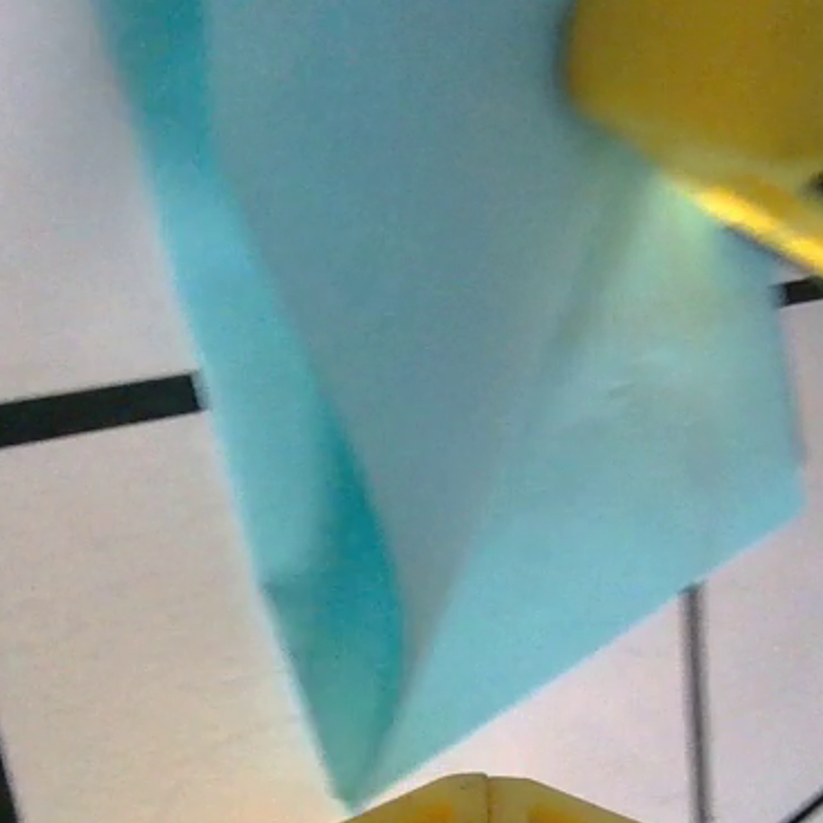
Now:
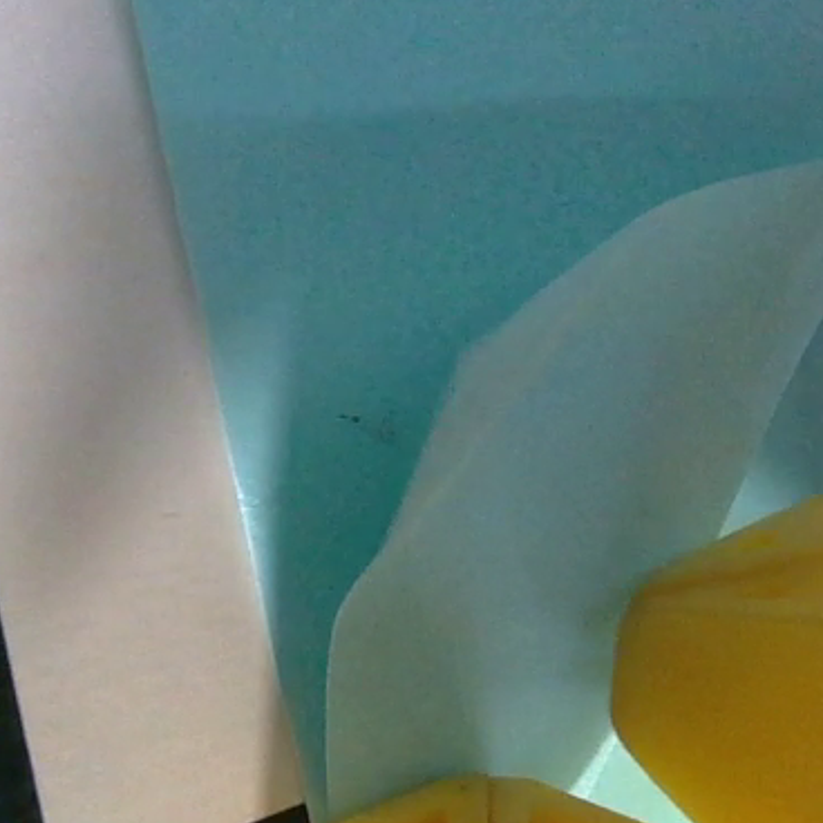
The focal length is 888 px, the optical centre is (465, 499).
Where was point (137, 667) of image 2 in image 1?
out of view
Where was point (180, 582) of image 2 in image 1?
[35, 108]
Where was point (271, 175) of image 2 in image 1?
out of view
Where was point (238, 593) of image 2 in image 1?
[98, 136]
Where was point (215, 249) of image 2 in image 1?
out of view
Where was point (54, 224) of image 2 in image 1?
out of view
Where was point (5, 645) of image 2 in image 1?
out of view
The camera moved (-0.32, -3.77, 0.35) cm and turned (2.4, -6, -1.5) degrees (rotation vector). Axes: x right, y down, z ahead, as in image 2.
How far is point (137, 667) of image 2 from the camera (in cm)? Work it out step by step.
In image 1: out of view, so can't triangulate
Depth ≈ 7.4 cm
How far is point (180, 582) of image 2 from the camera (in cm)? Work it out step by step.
In image 1: (35, 108)
Lens distortion: small
Corrected for the turn = (35, 108) rotated by (-2.4, 6, 1.5) degrees = (160, 158)
Shift in y = 158 − 582 = -424 px
Pixels from centre = 158 − 499 = -341 px
Depth = (focal length × move down − pixels from centre × move ahead) / shift = (888 × (-3.77) − (-341) × 0.35) / (-424) = (-3347.76 − (-119.35)) / (-424) = -3228.41 / (-424) = 7.6 cm
